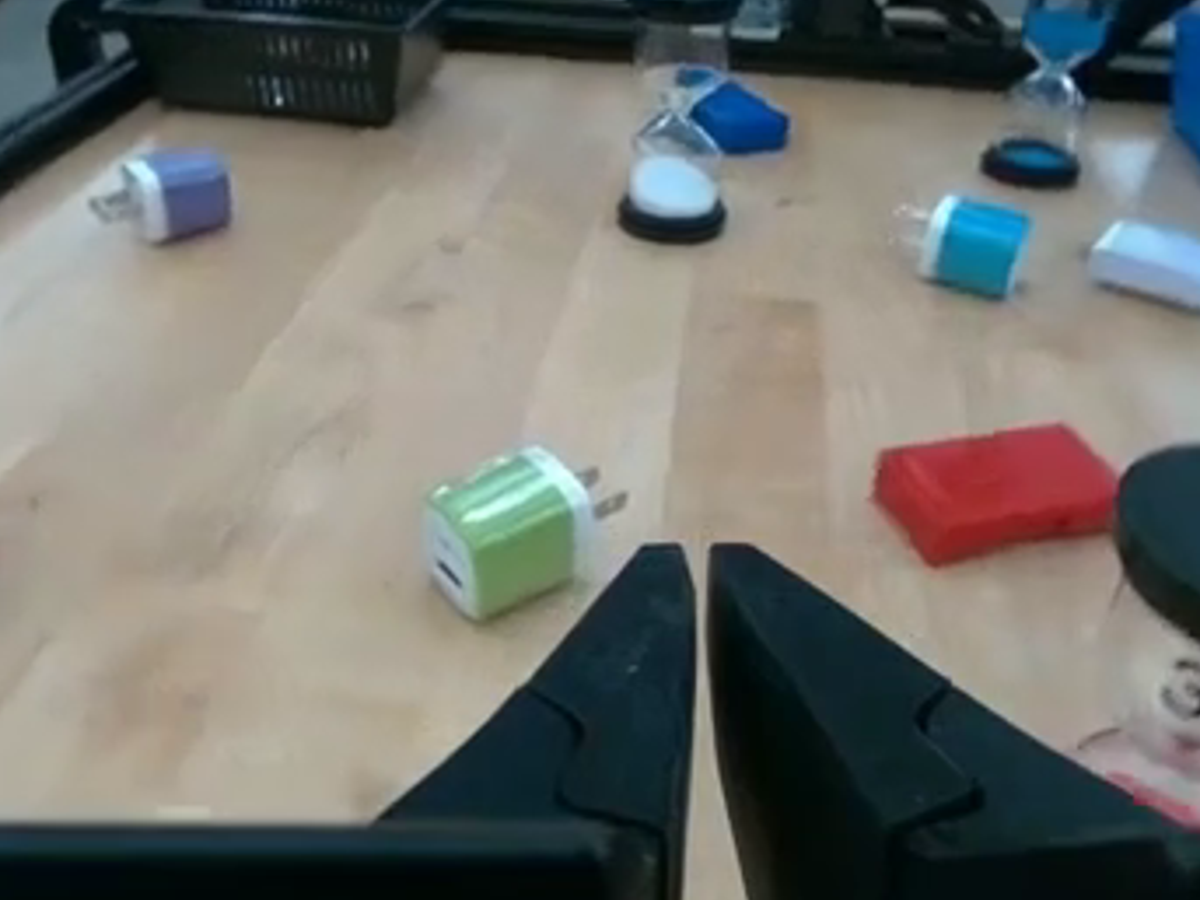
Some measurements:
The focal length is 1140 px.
What depth would a depth sensor at the camera report for the red block seen at (x=1012, y=488)?
Answer:
12.1 in
real length of the red block seen at (x=1012, y=488)?
Answer:
2.5 in
